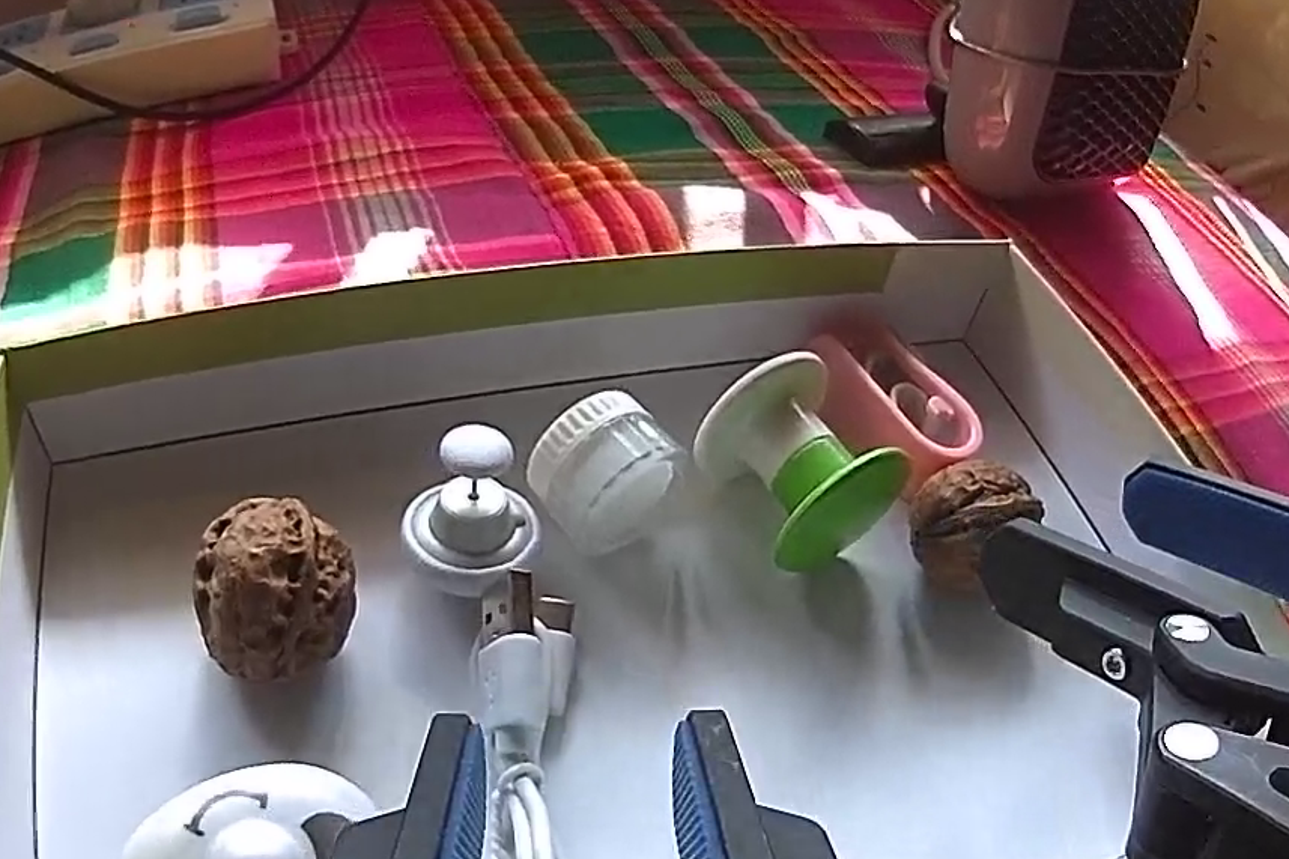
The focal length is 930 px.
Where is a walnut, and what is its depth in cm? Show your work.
Pixel: (277, 578)
Endpoints: (275, 498), (275, 679)
Size in the image = 679 - 498 = 181 px
Real size ≈ 3.1 cm
Depth = focal length · real size / size in the image = 930 · 3.1 / 181 = 15.9 cm
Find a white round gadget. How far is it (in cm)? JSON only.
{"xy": [227, 850], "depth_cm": 11.6}
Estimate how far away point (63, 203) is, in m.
0.252
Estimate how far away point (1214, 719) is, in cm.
9.8
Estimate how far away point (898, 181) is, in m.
0.301
